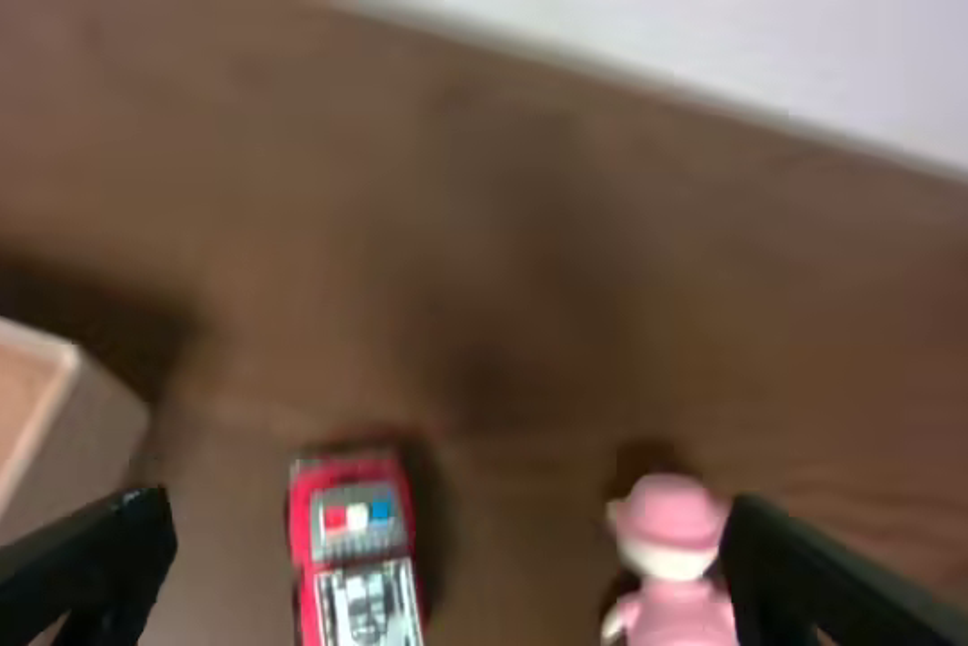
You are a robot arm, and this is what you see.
How far ahead, along the approach direction, is the pink round hat located at x=669, y=514 from the gripper fingers in centimeters?
Still 15.5 centimeters.
Along the gripper's pointing direction, how far is the fingertip plane from the red toy fire truck located at x=350, y=505 in centimeters?
Looks like 12.0 centimeters.
Left/right offset of the pink round hat located at x=669, y=514 with respect to the end effector in centimeters?
About 11.6 centimeters right, I think.
Relative to my fingertips, how far to the side is the red toy fire truck located at x=350, y=505 in centimeters?
Best guess: 3.8 centimeters left.
